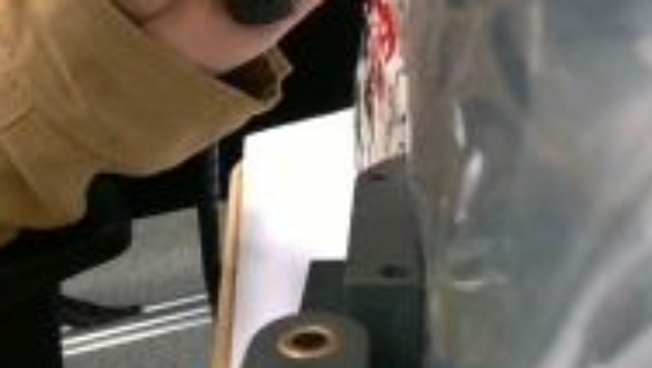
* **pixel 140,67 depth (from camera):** 30 centimeters.
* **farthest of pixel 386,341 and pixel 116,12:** Pixel 116,12.
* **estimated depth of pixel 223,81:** 31 centimeters.
